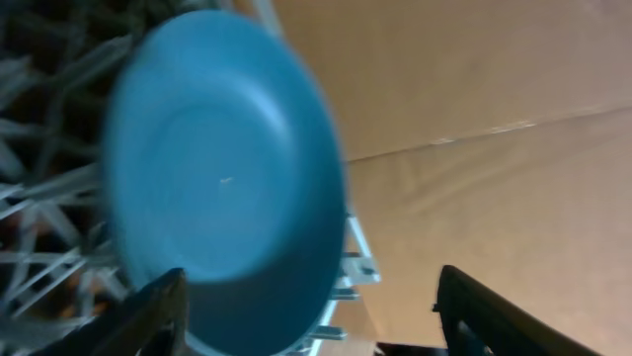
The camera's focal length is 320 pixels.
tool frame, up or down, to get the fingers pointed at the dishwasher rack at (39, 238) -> down
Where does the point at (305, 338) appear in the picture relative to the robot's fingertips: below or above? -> below
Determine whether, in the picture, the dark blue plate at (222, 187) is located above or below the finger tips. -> above
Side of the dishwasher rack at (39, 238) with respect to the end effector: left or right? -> left
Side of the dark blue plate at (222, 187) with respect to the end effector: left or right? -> left
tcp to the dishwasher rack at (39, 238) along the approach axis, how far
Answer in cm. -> 9.1
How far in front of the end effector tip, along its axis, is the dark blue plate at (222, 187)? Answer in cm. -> 13.4
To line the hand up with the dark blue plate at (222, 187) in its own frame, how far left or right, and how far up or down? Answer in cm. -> 6.6 to the left, 3.2 down
